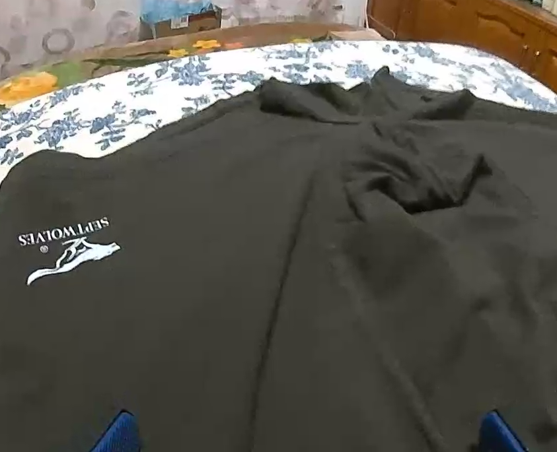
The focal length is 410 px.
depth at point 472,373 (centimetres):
11.6
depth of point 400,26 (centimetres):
181.2
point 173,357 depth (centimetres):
12.1
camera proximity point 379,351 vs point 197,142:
point 379,351
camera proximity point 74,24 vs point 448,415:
point 448,415
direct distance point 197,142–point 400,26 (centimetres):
197.4
